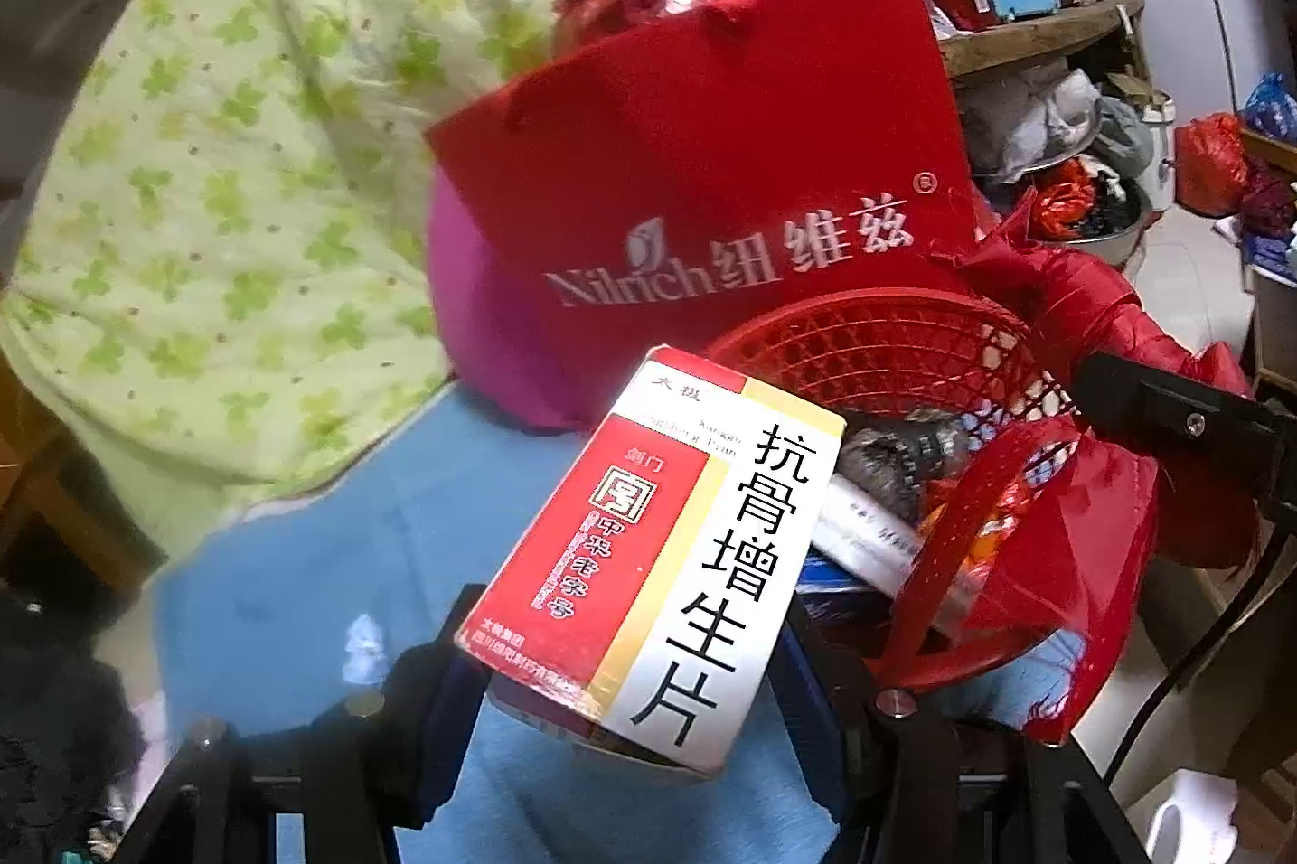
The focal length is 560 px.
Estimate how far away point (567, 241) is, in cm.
35.2
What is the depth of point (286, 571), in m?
0.66
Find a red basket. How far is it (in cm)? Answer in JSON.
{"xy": [878, 339], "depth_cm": 31.3}
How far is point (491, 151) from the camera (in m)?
0.31
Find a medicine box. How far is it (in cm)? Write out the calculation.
Pixel: (671, 547)
Edges: (542, 510), (786, 609)
Apparent size = sqrt((786 - 542)^2 + (609 - 510)^2) = 263 px
Physical size: about 4.6 cm
Depth = focal length * physical size / apparent size = 560 * 4.6 / 263 = 9.8 cm
